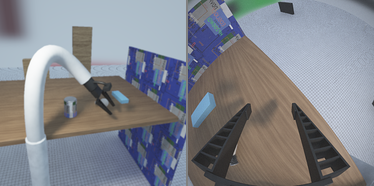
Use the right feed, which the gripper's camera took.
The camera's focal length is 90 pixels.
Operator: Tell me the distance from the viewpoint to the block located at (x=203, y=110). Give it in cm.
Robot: 22.0
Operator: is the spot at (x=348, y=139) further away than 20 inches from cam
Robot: yes
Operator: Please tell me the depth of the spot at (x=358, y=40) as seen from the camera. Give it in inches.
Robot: 46.5
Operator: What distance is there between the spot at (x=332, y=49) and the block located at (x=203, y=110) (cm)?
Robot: 171.9
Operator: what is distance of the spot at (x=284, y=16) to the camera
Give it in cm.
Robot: 188.5
